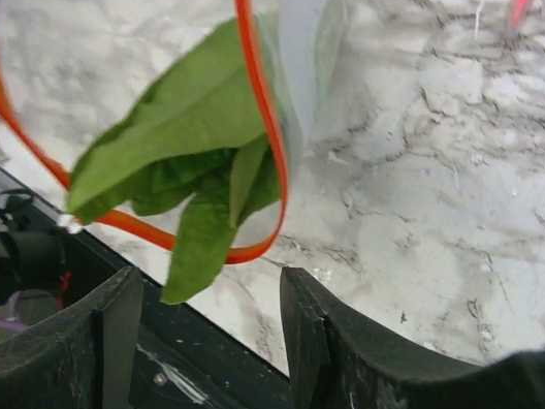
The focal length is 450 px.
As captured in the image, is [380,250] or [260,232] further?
[260,232]

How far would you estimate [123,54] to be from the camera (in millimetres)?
447

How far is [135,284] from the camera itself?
0.434ft

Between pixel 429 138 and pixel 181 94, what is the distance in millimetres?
202

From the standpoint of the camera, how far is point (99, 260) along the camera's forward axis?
450 mm

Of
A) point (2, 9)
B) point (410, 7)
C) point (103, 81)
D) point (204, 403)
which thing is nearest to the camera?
point (410, 7)

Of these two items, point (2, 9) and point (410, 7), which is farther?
point (2, 9)

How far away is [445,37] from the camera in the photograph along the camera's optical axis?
0.328m

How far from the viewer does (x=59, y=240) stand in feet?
1.524

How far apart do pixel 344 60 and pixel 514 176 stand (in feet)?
0.483

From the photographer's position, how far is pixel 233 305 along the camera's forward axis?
38.8 centimetres

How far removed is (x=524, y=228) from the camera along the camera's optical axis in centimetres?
30.4

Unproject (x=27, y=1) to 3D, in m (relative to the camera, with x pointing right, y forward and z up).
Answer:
(-0.291, 0.512, 0.241)

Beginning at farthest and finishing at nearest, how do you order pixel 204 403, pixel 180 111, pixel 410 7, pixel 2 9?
1. pixel 2 9
2. pixel 204 403
3. pixel 410 7
4. pixel 180 111

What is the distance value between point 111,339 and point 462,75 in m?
0.302

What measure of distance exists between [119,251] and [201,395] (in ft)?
0.534

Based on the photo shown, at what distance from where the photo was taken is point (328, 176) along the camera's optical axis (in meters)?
0.358

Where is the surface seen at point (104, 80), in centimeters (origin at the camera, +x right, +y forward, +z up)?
(-17.6, 45.7, 13.0)

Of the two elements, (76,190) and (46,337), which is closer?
(46,337)

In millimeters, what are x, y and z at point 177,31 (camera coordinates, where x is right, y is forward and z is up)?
(-91, 421, 163)

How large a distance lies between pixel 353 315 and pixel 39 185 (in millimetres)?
490

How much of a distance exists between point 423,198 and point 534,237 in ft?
0.235

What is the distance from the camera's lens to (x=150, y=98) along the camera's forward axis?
199 mm
